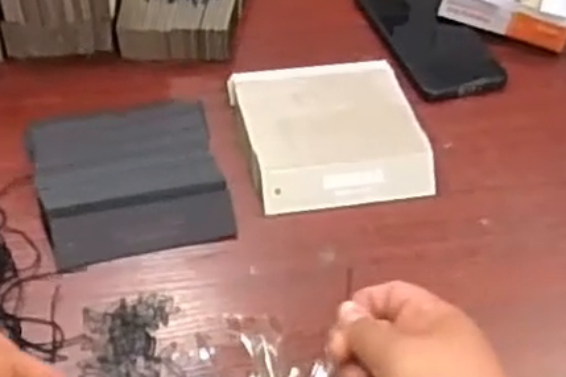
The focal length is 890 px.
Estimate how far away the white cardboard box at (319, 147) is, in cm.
67.4
